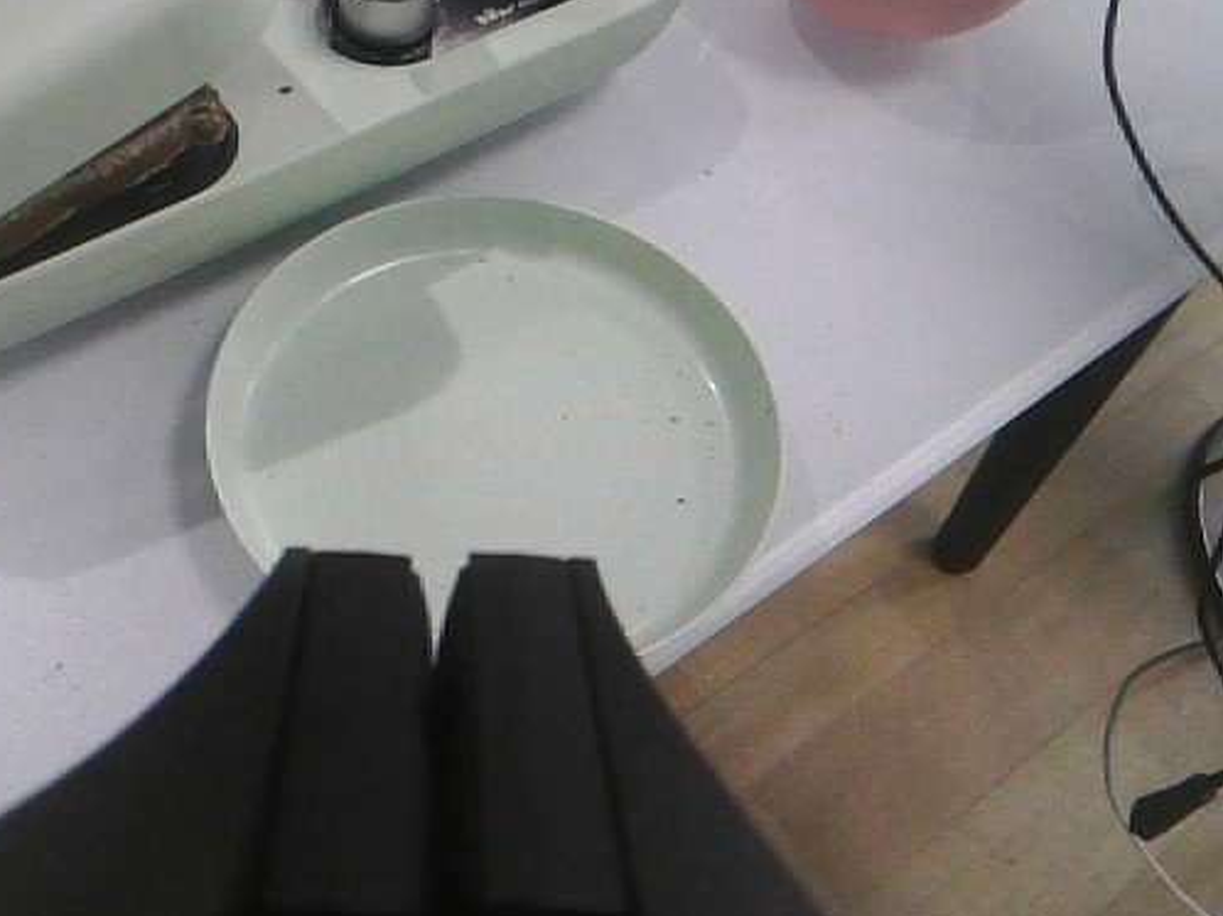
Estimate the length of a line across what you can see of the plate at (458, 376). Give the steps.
Real span ≈ 18.4 cm
Opposite edges: (220, 356), (780, 463)
Span in the image = √((780 - 220)² + (463 - 356)²) = 570 px
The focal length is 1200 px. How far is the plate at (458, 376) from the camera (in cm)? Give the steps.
Depth = focal length × real span / span in the image = 1200 × 18.4 / 570 = 38.7 cm
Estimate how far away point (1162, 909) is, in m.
1.09
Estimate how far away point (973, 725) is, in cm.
117.3
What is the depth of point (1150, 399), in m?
1.40
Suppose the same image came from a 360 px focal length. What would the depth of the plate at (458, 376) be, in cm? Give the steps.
Depth = focal length × real span / span in the image = 360 × 18.4 / 570 = 11.6 cm
